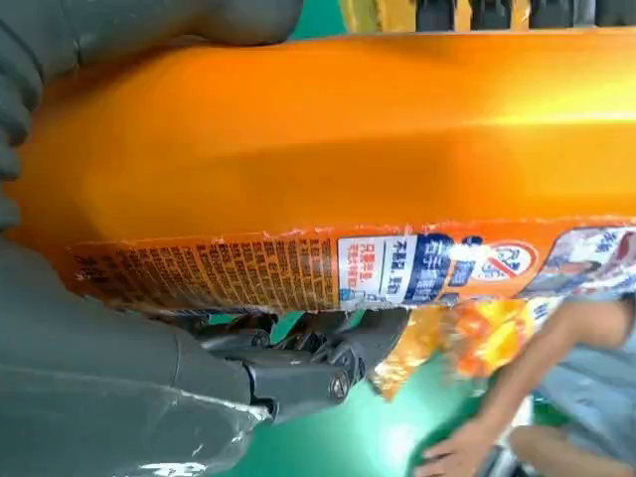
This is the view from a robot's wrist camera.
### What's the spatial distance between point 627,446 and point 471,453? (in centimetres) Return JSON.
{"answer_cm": 35.6}

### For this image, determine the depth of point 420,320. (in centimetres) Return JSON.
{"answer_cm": 50.8}

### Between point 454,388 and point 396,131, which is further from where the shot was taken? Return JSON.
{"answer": "point 454,388"}

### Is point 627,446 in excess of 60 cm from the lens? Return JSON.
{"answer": true}

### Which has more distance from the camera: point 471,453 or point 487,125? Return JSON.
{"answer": "point 471,453"}

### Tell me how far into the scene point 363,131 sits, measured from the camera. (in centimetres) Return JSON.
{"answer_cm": 8.5}

